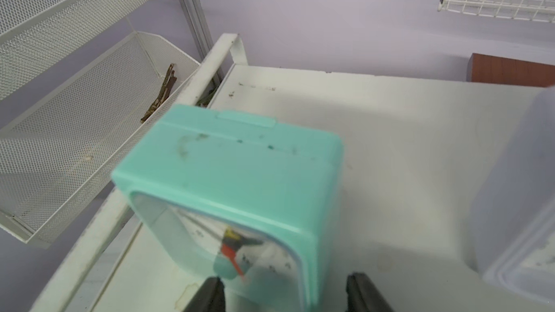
* **claw tip to the mint green clock @ column 227, row 181 distance:** 50 millimetres
